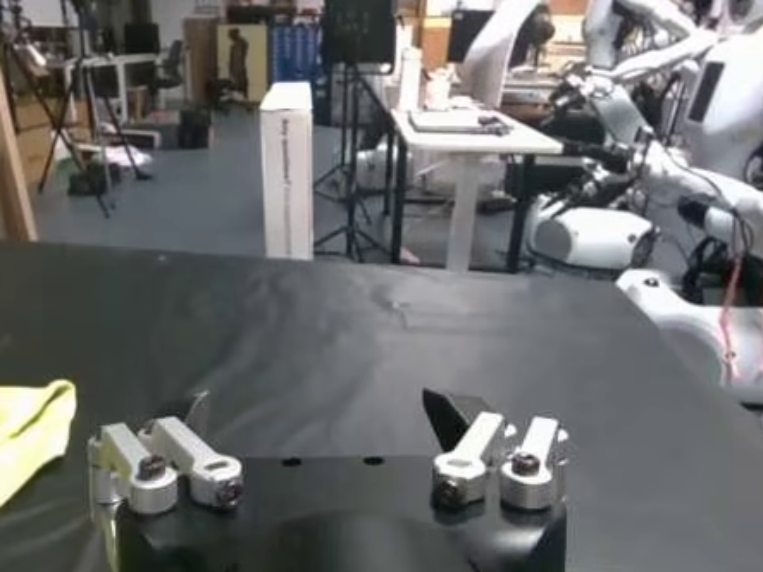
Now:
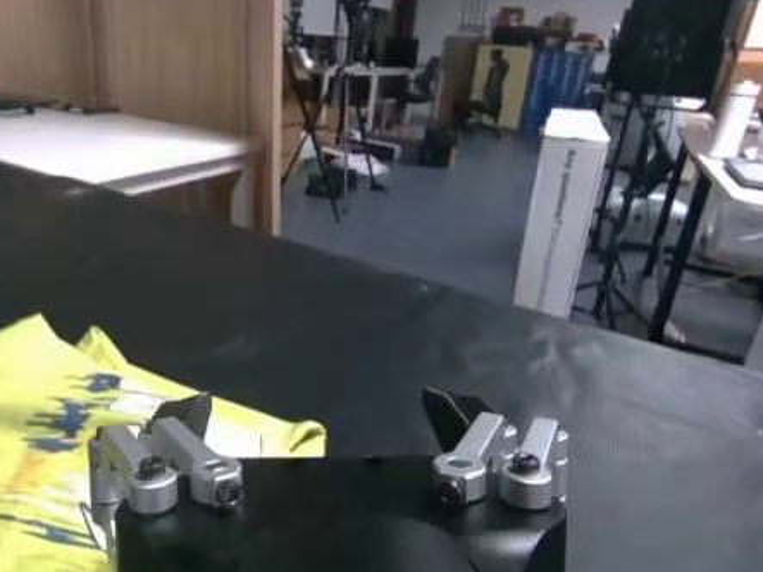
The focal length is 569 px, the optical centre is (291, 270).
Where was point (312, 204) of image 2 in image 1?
[76, 203]
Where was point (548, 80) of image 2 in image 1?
[284, 53]
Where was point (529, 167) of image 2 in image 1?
hidden
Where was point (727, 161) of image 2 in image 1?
[409, 112]
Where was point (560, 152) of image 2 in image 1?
[276, 122]
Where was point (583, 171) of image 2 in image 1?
[296, 136]
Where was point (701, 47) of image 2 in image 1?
[379, 21]
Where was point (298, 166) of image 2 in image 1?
[55, 167]
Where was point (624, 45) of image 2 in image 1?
[327, 22]
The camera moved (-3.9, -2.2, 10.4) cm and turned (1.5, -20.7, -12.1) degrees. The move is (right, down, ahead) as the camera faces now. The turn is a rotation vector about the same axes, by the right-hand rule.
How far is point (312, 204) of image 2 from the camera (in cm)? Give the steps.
Same point in image 1: (76, 203)
Lens distortion: small
Without the rotation = (76, 203) rotated by (-1.5, 20.7, 12.1) degrees = (306, 202)
Shift in x = 306 - 312 = -6 px, too small to triangulate
Depth: about 378.6 cm
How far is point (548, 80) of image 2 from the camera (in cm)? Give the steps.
Same point in image 1: (284, 53)
Lens distortion: small
Without the rotation = (284, 53) rotated by (-1.5, 20.7, 12.1) degrees = (545, 80)
Shift in x = 545 - 548 = -3 px, too small to triangulate
Depth: about 599.6 cm
